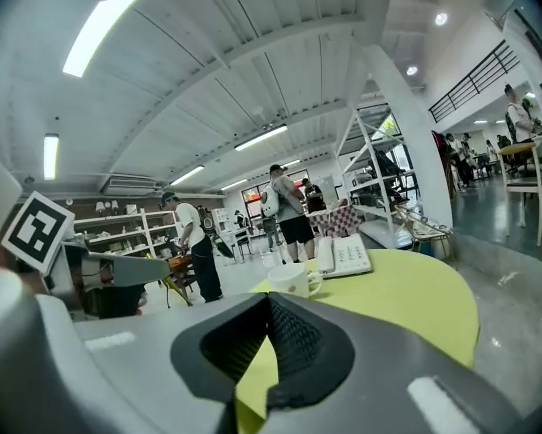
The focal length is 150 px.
Operator: Which is nearest the camera out of pixel [339, 247] and the cup at [290, 281]?
Robot: cup at [290, 281]
Operator: Estimate how far from the lens pixel [277, 148] is. Answer in m. Leave out the unit.
Robot: 4.16
Operator: Find the distance between pixel [287, 259] and the camera. Answer in m. Leave out the unit.
Robot: 2.77
Operator: pixel [244, 273] vs pixel [148, 219], which is further away
Robot: pixel [148, 219]
Operator: Okay, pixel [152, 298] versus pixel [238, 238]: which one's closer to the camera?
Robot: pixel [152, 298]
